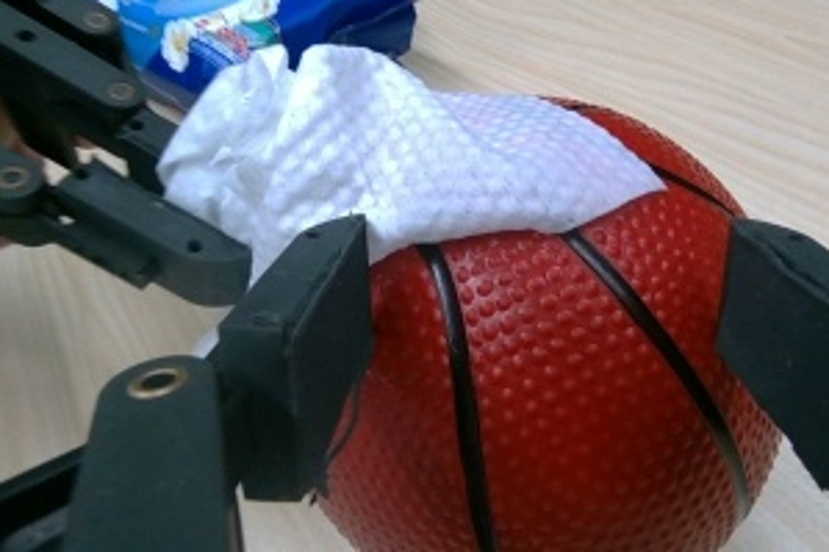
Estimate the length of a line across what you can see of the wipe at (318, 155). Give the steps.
Real size ~ 8.7 cm
Edge pixels: (162, 177), (585, 119)
Size in pixels = sqrt((585 - 162)**2 + (177 - 119)**2) = 427 px
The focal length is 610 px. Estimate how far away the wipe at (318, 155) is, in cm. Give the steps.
Depth = focal length * real size / size in pixels = 610 * 8.7 / 427 = 12.4 cm
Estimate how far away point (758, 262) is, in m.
0.08
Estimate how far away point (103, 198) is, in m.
0.12
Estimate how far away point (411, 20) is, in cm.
32.0
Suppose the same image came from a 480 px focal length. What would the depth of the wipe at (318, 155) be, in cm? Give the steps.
Depth = focal length * real size / size in pixels = 480 * 8.7 / 427 = 9.8 cm
